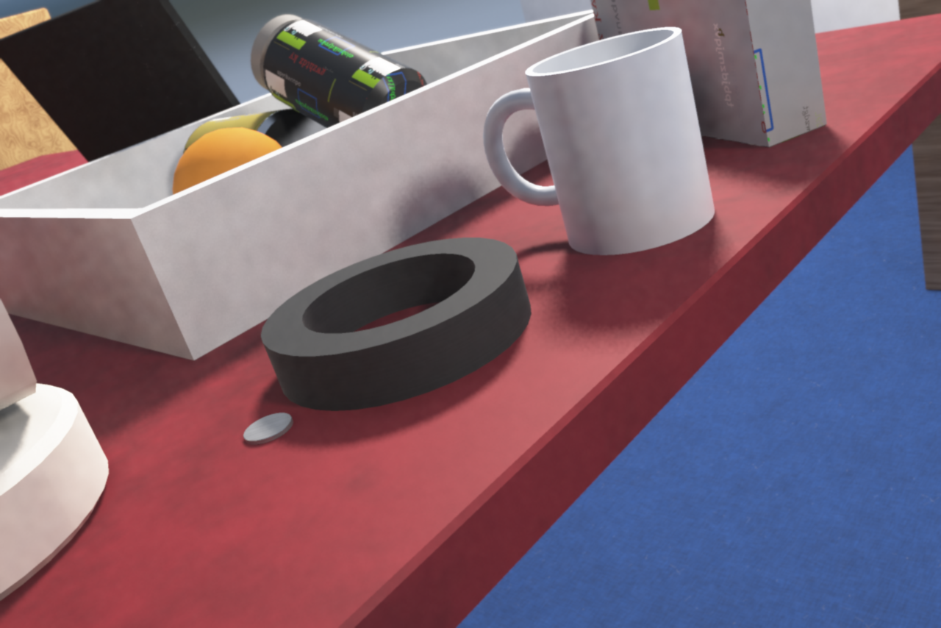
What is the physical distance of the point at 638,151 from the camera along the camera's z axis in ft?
1.260

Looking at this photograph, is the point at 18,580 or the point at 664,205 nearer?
the point at 18,580

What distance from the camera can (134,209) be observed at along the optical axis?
0.428 m

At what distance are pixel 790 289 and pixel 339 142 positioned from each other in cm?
173.3

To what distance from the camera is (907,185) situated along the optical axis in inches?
93.90

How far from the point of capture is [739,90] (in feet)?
1.616

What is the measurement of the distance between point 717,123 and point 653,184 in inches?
6.30

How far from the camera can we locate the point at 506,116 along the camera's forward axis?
436 millimetres

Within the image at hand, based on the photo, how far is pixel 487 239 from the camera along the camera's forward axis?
0.401 meters

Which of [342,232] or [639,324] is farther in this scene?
[342,232]

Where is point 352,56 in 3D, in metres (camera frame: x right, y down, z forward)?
(-0.076, -0.165, 0.571)

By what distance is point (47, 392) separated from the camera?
34.5 centimetres

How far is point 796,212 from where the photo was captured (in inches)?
15.94

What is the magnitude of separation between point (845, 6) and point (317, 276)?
134.65 inches

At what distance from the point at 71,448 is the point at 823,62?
1.817ft

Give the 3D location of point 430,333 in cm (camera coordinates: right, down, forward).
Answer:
(-1.5, 0.7, 32.5)

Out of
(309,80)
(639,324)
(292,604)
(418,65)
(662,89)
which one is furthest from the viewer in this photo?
(418,65)
